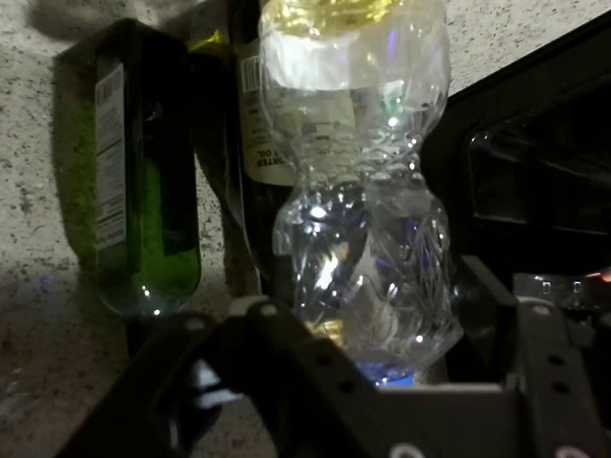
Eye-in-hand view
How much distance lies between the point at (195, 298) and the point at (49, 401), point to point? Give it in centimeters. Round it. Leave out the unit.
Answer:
13
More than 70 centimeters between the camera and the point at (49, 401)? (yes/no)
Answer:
No
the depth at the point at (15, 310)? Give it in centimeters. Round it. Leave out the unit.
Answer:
31
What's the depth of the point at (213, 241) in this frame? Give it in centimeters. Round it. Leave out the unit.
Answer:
42
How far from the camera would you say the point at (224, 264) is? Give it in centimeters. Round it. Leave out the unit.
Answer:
42
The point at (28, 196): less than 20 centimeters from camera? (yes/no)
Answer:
No
